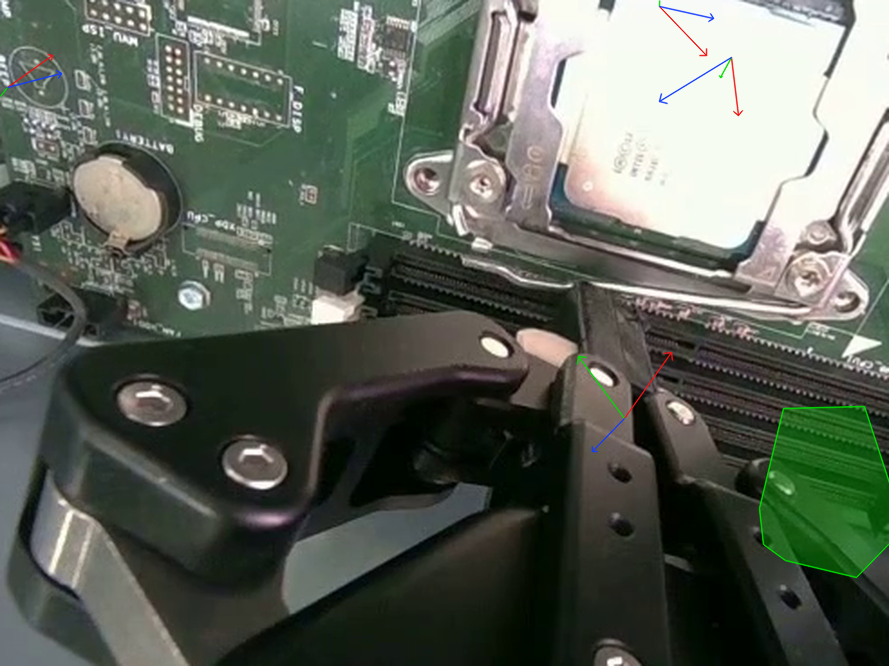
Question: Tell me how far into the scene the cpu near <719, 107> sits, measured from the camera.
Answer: 131mm

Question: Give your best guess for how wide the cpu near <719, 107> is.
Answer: 45mm

